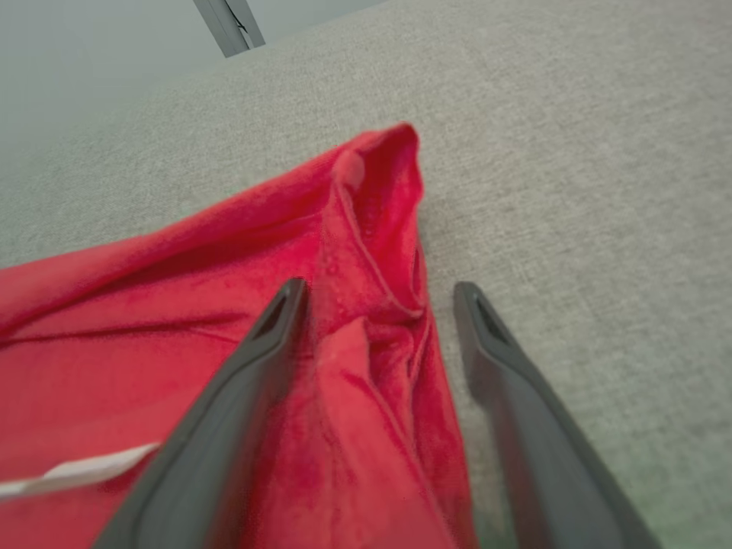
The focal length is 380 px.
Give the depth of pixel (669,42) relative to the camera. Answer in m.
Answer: 0.135
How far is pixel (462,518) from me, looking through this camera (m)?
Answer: 0.071
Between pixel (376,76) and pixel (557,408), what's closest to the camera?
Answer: pixel (557,408)
